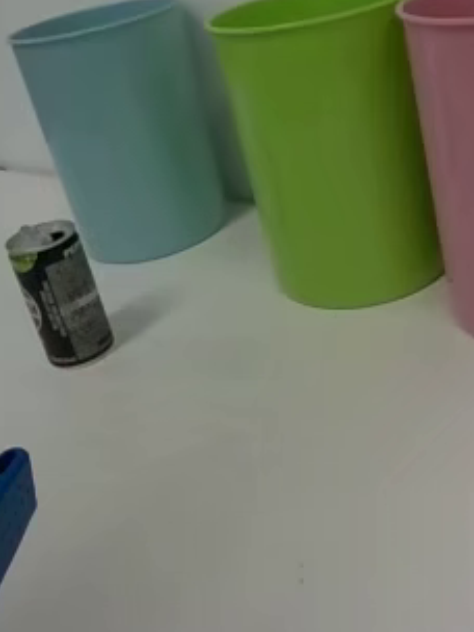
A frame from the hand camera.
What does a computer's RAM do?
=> It temporarily holds the data and programs the computer is using.
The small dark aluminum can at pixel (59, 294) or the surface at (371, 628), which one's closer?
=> the surface at (371, 628)
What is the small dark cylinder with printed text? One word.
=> Can
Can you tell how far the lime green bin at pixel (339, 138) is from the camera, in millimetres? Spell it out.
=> five hundred twenty-four millimetres
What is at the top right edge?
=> It is a pink plastic bin, partly out of view.
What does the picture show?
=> Three plastic bins in light blue, green and pink stand on a white surface with an opened dark can in front of them.
